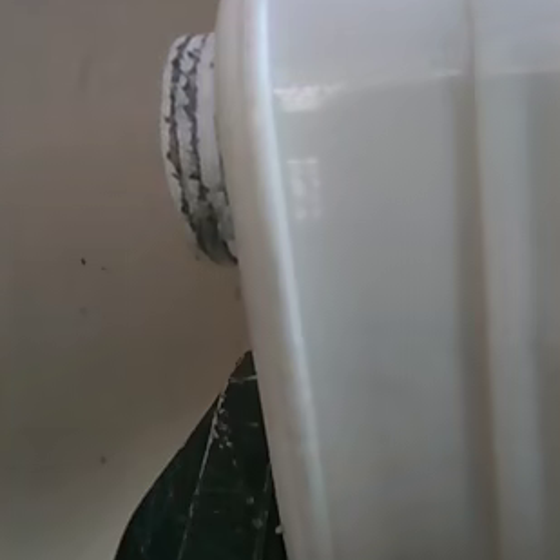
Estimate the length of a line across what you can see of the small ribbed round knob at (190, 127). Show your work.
Actual span ≈ 2.1 cm
Opposite edges: (181, 37), (204, 255)
Span in pixels = √((204 − 181)² + (255 − 37)²) = 219 px
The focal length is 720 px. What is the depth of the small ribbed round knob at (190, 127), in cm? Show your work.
Distance from the camera = focal length × actual span / span in pixels = 720 × 2.1 / 219 = 6.9 cm
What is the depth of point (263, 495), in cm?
6.3
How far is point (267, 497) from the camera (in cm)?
6.3
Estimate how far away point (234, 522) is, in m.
0.061
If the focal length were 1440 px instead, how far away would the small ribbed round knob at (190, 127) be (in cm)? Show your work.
Distance from the camera = focal length × actual span / span in pixels = 1440 × 2.1 / 219 = 13.8 cm
